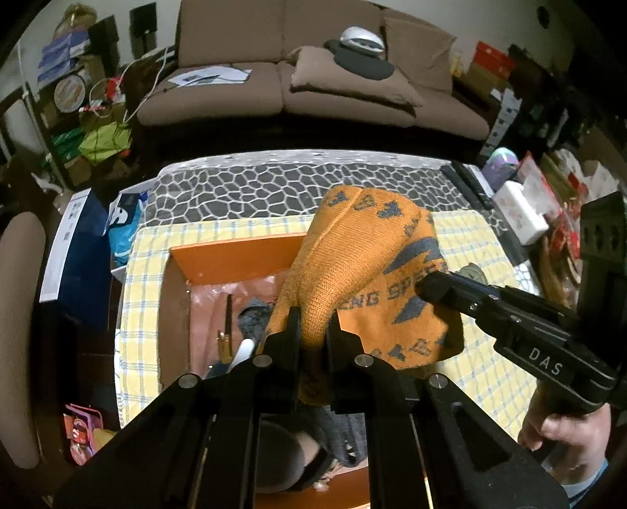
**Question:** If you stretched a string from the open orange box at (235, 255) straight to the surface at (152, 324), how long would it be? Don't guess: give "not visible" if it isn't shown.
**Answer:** The Euclidean distance from the open orange box at (235, 255) to the surface at (152, 324) measures 16 centimetres.

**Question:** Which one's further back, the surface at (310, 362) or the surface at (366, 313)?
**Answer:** Of the surface at (310, 362) and the surface at (366, 313), the one sitting further away is the surface at (366, 313).

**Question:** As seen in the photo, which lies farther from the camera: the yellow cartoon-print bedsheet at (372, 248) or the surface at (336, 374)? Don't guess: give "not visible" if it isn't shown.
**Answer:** not visible

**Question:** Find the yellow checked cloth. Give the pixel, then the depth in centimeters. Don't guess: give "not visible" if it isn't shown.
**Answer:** (482, 251), 43 centimetres

